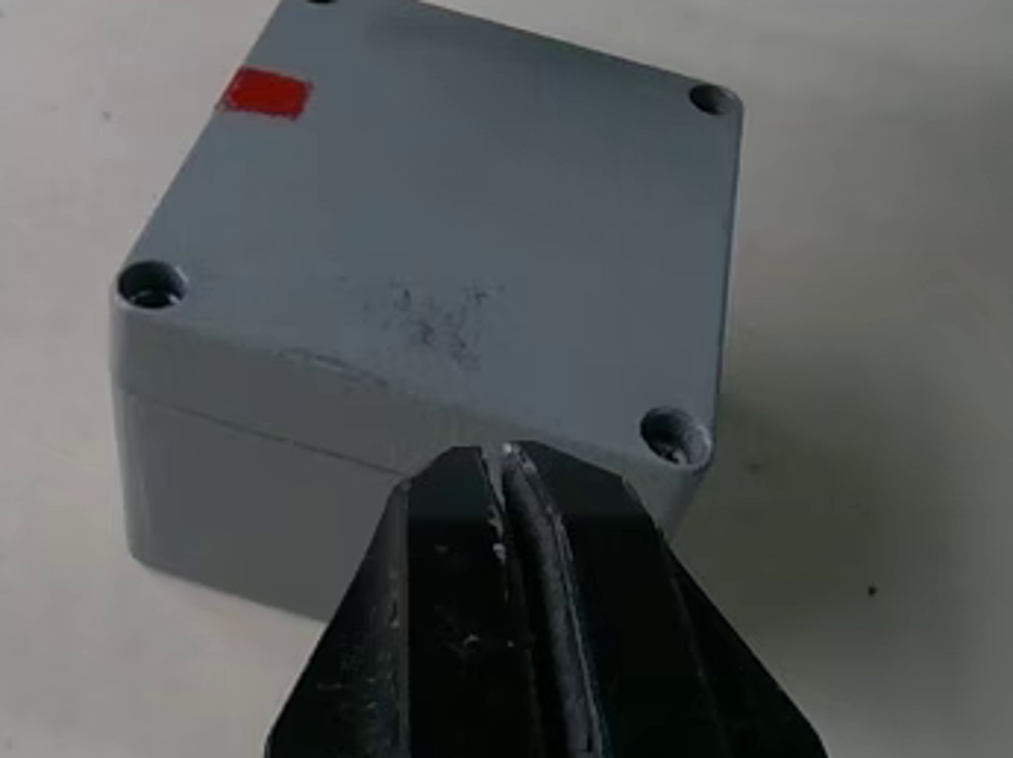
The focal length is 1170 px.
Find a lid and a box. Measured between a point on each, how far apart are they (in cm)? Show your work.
Lid: pixel (477, 189), depth ≈ 15.1 cm
Box: pixel (418, 318), depth ≈ 13.5 cm
Offset in the image plane ≈ 2.0 cm
Depth offset = 15.1 − 13.5 = 1.6 cm
Straight-line distance = √(offset in the image plane² + depth offset²) = √(2.0² + 1.6²) = 2.6 cm
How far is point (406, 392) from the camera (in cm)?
12.9
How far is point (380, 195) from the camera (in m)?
0.149
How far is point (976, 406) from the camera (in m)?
0.216
